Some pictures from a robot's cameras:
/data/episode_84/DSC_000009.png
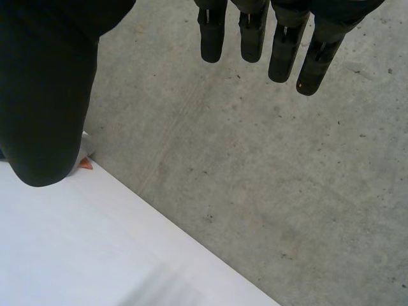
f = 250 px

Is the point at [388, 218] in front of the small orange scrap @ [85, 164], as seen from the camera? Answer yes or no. yes
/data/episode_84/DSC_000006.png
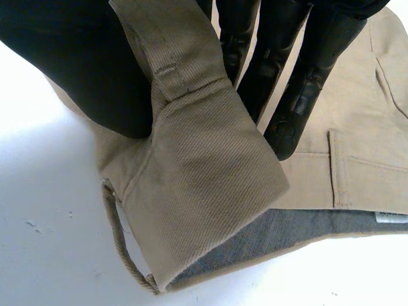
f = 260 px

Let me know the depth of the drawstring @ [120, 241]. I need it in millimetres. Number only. 127
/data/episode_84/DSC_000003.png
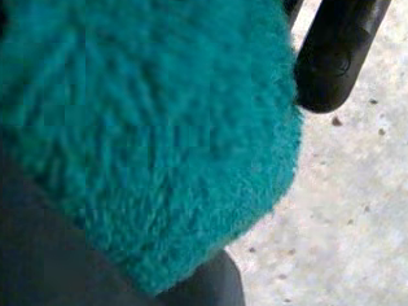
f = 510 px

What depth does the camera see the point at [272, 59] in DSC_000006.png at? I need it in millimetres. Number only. 124
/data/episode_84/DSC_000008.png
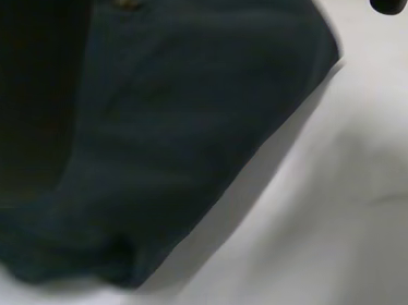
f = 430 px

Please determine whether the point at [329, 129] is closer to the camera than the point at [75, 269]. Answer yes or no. no
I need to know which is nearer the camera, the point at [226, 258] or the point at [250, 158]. point at [226, 258]
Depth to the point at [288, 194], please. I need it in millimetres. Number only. 193
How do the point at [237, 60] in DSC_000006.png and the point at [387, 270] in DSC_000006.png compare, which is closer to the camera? point at [237, 60] in DSC_000006.png
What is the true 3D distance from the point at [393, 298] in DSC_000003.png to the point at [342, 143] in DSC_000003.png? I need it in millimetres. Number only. 143
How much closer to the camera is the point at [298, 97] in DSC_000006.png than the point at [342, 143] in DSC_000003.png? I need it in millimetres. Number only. 374
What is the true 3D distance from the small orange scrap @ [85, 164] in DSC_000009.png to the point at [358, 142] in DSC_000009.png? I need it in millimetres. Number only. 706
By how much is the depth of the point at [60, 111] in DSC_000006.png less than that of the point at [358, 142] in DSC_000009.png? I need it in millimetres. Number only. 432
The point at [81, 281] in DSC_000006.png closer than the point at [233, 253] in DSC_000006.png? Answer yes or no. yes
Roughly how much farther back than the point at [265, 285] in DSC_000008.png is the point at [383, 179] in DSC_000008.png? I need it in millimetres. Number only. 43
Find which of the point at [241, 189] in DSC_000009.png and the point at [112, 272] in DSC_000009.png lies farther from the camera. point at [241, 189] in DSC_000009.png
